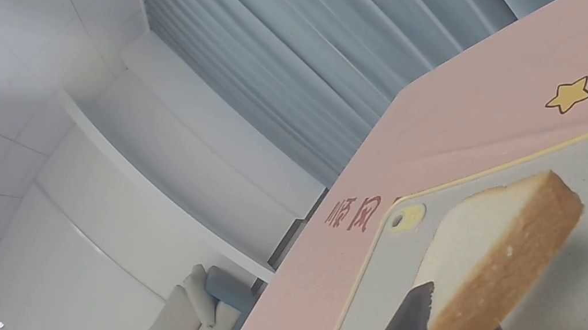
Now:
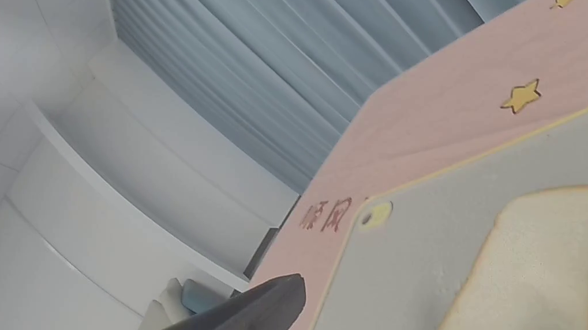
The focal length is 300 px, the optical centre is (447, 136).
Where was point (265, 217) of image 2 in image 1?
[292, 209]
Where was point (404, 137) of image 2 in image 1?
[438, 135]
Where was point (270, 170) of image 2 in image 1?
[298, 163]
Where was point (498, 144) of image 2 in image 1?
[545, 146]
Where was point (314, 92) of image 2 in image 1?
[344, 87]
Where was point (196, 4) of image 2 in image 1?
out of view
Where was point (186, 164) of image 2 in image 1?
[216, 154]
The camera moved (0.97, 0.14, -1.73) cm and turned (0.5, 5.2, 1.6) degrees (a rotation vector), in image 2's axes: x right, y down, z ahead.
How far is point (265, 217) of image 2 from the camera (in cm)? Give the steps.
Same point in image 1: (292, 209)
Lens distortion: too large to triangulate
Estimated depth ~ 303.6 cm
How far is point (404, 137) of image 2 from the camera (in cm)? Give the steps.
Same point in image 1: (438, 135)
Lens distortion: small
With the camera's turn undone = (438, 135) rotated by (-0.5, -5.2, -1.6) degrees = (411, 138)
Disparity in x = 411 - 404 = 7 px, too small to triangulate
Estimated depth ~ 33.6 cm
